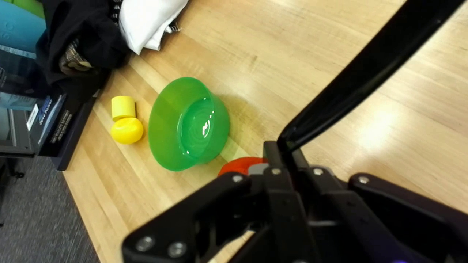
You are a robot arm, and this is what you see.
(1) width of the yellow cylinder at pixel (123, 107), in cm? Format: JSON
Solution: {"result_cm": 3.8}
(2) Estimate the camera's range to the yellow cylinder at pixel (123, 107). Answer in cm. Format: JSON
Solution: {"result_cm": 45.1}
